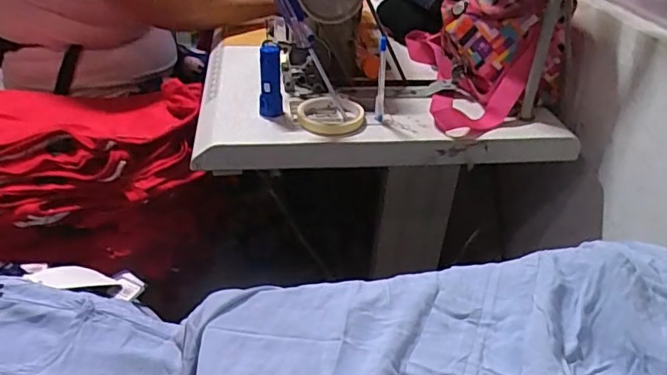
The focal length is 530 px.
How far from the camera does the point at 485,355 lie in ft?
1.349

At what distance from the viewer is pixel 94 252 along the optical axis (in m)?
0.814

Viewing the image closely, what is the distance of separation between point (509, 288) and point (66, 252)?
0.661 meters

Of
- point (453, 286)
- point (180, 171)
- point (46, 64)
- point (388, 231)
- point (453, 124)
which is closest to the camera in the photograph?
point (453, 286)

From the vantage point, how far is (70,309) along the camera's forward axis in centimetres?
60.0

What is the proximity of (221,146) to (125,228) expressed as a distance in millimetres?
283

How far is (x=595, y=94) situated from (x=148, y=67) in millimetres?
847

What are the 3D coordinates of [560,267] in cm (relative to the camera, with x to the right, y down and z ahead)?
(20.4, 7.2, 47.0)

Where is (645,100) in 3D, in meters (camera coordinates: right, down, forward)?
(0.398, -0.111, 0.667)

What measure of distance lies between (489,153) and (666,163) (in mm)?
213

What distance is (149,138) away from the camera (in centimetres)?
82.1

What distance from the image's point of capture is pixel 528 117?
0.790 m

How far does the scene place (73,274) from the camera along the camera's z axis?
74.8 cm

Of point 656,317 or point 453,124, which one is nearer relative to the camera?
point 656,317

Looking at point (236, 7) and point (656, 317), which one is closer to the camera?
point (656, 317)

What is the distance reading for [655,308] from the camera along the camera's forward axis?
1.374 ft

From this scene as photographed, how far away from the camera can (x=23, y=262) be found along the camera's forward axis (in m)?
0.756

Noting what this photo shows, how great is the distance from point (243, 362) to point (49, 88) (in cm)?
89.2

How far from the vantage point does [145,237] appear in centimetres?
86.0

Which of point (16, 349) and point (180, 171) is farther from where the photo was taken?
point (180, 171)

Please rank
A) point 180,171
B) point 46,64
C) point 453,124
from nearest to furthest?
point 453,124
point 180,171
point 46,64

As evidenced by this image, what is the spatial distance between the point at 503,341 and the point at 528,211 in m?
0.534

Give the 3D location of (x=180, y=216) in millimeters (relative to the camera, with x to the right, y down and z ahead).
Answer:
(-251, 47, 866)
